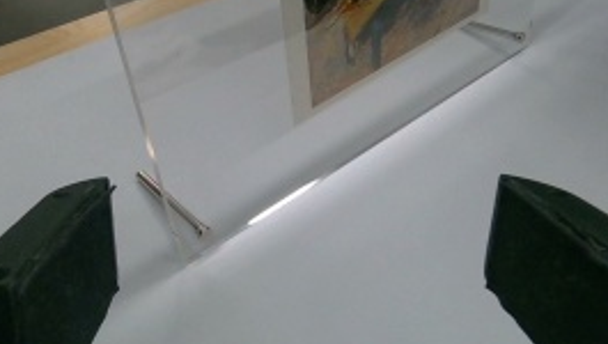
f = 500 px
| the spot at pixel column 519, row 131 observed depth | 35.0 centimetres. |
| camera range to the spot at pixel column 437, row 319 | 24.7 centimetres. |
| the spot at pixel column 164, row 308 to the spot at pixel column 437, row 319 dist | 13.2 centimetres. |
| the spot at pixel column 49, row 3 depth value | 157.8 centimetres. |
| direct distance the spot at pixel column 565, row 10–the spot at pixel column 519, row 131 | 19.3 centimetres. |
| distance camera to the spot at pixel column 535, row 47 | 42.8 centimetres. |
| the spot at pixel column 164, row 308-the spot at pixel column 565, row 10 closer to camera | The spot at pixel column 164, row 308. |
